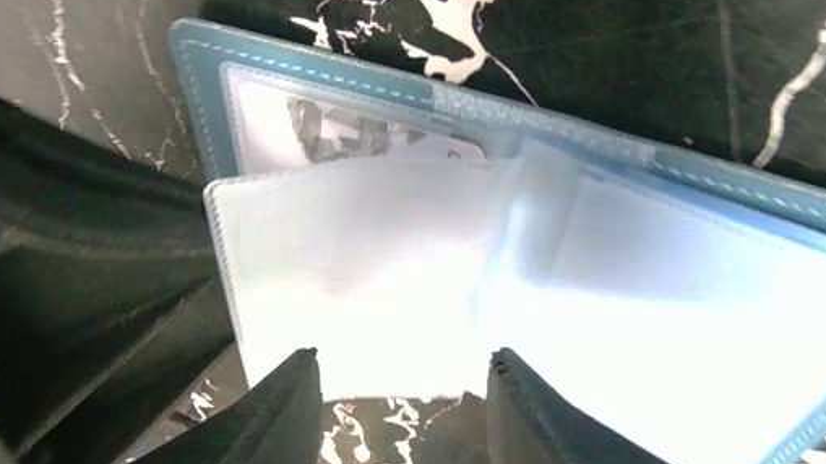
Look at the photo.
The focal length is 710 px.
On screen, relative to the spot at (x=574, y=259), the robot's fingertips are lower.
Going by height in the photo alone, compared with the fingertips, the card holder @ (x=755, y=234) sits higher.
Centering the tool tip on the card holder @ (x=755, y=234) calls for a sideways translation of 6.5 cm right.
